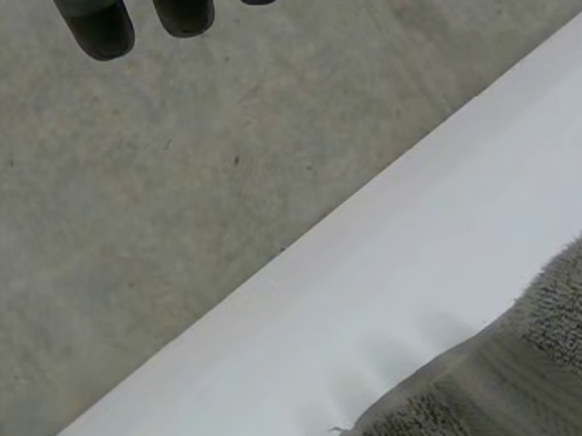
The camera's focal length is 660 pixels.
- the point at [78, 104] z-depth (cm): 62.6
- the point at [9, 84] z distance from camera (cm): 61.3
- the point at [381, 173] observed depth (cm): 65.5
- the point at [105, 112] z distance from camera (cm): 63.1
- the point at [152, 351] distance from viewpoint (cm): 66.9
